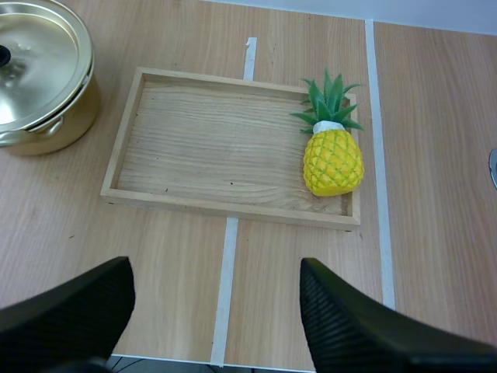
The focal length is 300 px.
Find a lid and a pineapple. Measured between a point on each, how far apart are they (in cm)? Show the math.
Lid: at (47, 50), depth ~ 29.1 cm
Pineapple: at (334, 166), depth ~ 27.6 cm
Gap in the image plane ~ 29.8 cm
Depth gap = 29.1 - 27.6 = 1.5 cm
Distance = sqrt(gap in the image plane**2 + depth gap**2) = sqrt(29.8**2 + 1.5**2) = 29.8 cm
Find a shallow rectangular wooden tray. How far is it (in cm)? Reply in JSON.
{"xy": [213, 145], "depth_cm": 33.8}
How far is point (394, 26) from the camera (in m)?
0.427
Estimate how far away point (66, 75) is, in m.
0.284
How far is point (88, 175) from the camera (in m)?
0.326
